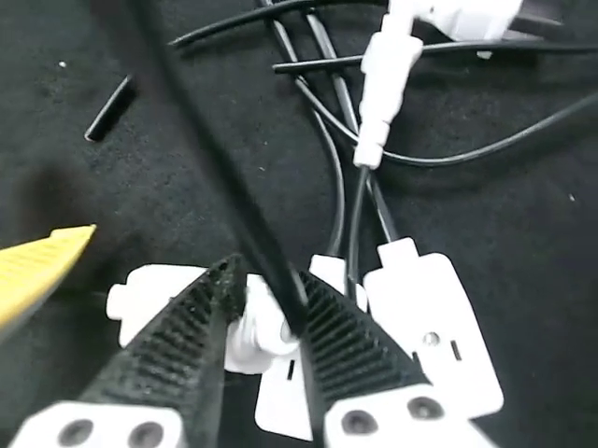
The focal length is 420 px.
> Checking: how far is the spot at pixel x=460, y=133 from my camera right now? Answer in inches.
approximately 5.7 in
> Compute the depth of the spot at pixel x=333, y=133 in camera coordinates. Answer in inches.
approximately 5.9 in
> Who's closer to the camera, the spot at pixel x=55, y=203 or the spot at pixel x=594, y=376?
the spot at pixel x=594, y=376
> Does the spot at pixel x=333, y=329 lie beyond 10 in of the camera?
no
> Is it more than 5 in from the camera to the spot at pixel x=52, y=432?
no
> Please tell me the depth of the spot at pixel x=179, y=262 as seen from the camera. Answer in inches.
approximately 6.2 in
